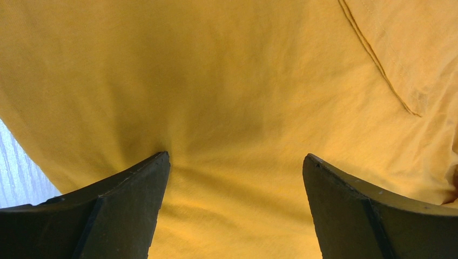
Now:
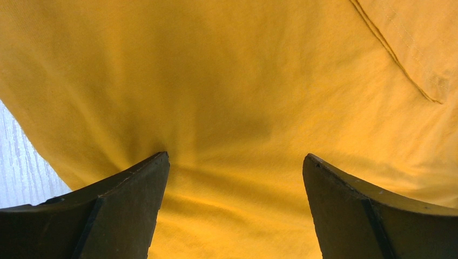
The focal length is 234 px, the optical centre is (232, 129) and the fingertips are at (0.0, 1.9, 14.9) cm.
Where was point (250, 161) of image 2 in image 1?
[247, 164]
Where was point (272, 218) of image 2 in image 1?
[263, 222]
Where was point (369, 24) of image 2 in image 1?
[362, 39]
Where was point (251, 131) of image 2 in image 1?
[250, 135]
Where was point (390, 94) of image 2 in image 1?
[377, 105]
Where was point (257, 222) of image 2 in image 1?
[249, 227]
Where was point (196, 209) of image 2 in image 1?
[191, 213]
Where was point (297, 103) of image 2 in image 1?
[294, 110]
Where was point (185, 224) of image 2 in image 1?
[178, 228]
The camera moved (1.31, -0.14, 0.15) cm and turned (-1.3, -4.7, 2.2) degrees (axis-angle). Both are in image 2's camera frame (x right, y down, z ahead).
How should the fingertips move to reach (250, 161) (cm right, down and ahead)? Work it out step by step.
Match in image 1: (247, 164)
Lens distortion: small
Corrected for the turn = (247, 164) rotated by (1.3, 4.7, -2.2) degrees = (268, 158)
Disparity in x = 268 − 250 = 18 px
Pixels from centre = 268 − 232 = 36 px
Depth = (focal length × move right − pixels from centre × move ahead) / disparity = (234 × 1.31 − 36 × 0.15) / 18 = (306.54 − 5.4) / 18 = 301.14 / 18 = 16.7 cm
Right of the camera = (x − centre x) × depth / focal length = (250 − 232) × 16.7 / 234 = 1.3 cm
Down from the camera = (y − centre y) × depth / focal length = (161 − 129) × 16.7 / 234 = 2.3 cm
From the fingertips = (right, down, depth) − fingertips = (1.3, 2.3, 16.7) − (0.0, 1.9, 14.9) = (1.3, 0.4, 1.8) cm
Would closing now pinch that exact spot? maybe
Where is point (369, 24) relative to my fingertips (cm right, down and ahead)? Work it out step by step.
Match in image 1: (362, 39)
Lens distortion: small
Corrected for the turn = (362, 39) rotated by (1.3, 4.7, -2.2) degrees = (386, 22)
Disparity in x = 386 − 369 = 17 px
Pixels from centre = 386 − 232 = 154 px
Depth = (focal length × move right − pixels from centre × move ahead) / disparity = (234 × 1.31 − 154 × 0.15) / 17 = (306.54 − 23.1) / 17 = 283.44 / 17 = 16.7 cm
Right of the camera ≈ 9.9 cm
Down from the camera ≈ -7.6 cm
From the fingertips = (right, down, depth) − fingertips = (9.9, -7.6, 16.7) − (0.0, 1.9, 14.9) = (9.9, -9.5, 1.8) cm
Would closing now pinch that exact spot? no
